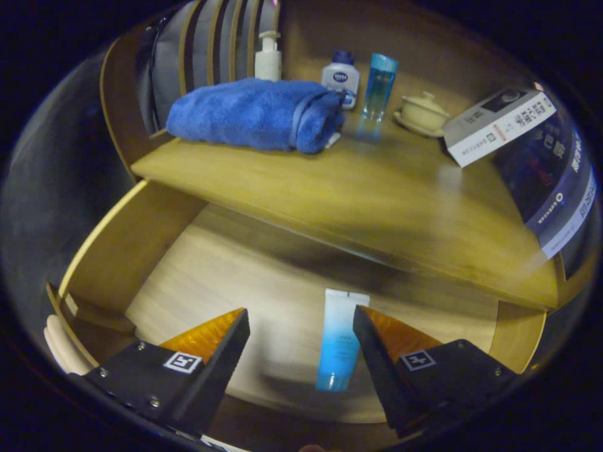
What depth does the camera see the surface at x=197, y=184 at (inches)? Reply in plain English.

The surface at x=197, y=184 appears at a camera distance of 5.2 inches.

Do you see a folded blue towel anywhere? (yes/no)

Yes

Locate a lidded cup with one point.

x=422, y=113

